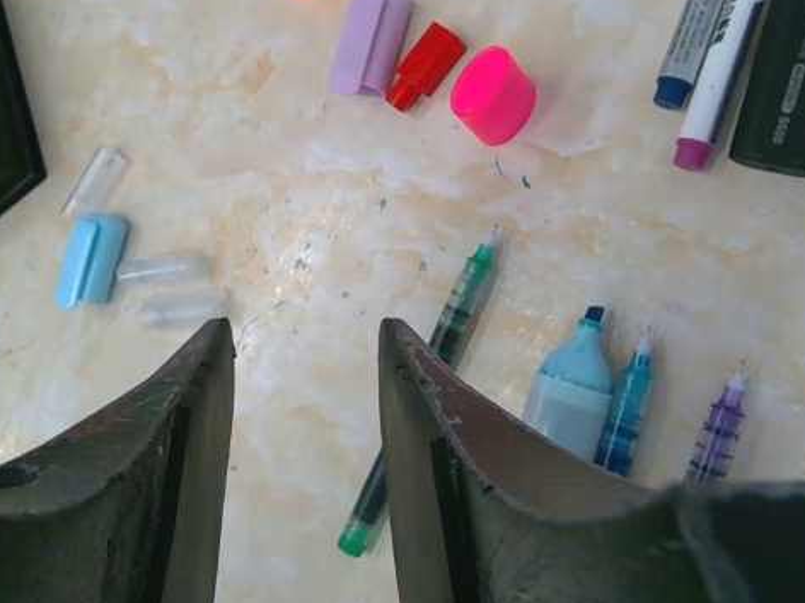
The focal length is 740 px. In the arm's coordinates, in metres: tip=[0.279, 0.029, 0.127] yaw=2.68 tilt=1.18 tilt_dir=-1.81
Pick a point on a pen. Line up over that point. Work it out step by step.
Pen: at (468, 293)
Going straight down, the gripper lands at: (479, 372)
Offset right in the image ≈ 0.000 m
Offset up in the image ≈ 0.025 m
Image right, in the arm's axes = (cos(yaw), sin(yaw)) = (cos(2.68), sin(2.68)) = (-0.895, 0.445)
Image up, in the arm's axes = (-sin(yaw), cos(yaw)) = (-0.445, -0.895)
Move = offset right * image right + offset up * image up = 0.000 * (-0.895, 0.445) + 0.025 * (-0.445, -0.895) = (-0.011, -0.022) m
Goal = tip + move = (0.279, 0.029) + (-0.011, -0.022) = (0.268, 0.007) m
Distance to move = sqrt((-0.011)^2 + (-0.022)^2) = 0.025 m
Lined up before moving (within 0.02 m)? 0.025 >= 0.02, so no
